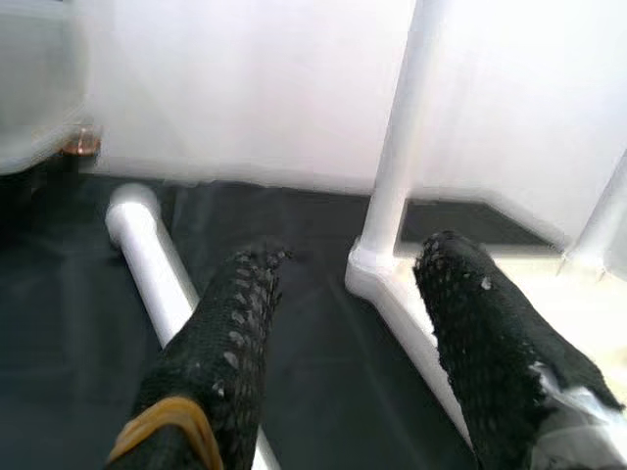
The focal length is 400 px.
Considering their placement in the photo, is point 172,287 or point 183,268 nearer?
point 172,287

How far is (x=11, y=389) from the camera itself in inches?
9.86

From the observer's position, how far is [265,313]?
7.7cm

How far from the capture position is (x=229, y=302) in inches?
2.77

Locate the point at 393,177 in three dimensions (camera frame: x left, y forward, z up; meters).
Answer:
(-0.076, 0.390, 0.051)

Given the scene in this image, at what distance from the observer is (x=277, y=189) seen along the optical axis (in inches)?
27.06

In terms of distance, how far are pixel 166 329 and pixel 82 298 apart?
10.3 cm

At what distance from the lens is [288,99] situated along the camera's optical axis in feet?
2.13

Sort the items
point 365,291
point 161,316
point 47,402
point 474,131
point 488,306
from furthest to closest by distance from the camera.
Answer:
1. point 474,131
2. point 365,291
3. point 161,316
4. point 47,402
5. point 488,306

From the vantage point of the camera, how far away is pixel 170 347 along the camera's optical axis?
0.06 m

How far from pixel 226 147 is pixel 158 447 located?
0.64 meters

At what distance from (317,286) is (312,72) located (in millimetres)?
377

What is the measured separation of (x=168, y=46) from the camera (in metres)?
0.57

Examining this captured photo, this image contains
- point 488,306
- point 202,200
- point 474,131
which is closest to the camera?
point 488,306

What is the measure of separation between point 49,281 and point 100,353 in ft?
0.37

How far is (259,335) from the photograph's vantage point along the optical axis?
0.231 ft

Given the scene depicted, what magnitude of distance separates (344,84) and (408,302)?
42.1 centimetres

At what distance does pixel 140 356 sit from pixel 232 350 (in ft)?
0.88

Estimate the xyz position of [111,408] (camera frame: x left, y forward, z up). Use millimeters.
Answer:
(131, 251, -115)

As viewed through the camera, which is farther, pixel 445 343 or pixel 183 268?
pixel 183 268

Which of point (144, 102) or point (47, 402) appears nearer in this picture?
point (47, 402)

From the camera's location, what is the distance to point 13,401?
243mm

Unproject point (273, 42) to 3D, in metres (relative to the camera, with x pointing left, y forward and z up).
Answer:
(0.065, 0.606, 0.287)
